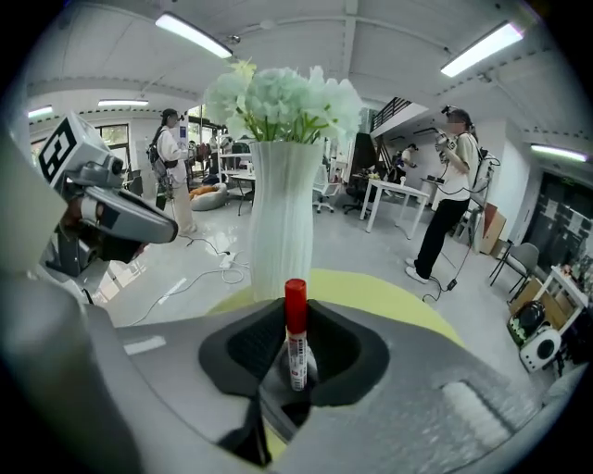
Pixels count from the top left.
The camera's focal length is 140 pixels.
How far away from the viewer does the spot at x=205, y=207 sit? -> About 2.30 meters.
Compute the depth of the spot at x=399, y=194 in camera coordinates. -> About 3.30 meters.
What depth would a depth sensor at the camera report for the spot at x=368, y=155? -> About 5.46 meters.
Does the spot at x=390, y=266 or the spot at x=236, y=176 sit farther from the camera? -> The spot at x=236, y=176.
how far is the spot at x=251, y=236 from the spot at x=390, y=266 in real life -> About 1.61 meters.
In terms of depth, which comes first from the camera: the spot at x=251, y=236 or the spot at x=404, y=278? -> The spot at x=251, y=236.
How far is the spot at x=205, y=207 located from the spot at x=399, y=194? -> About 4.68 meters.
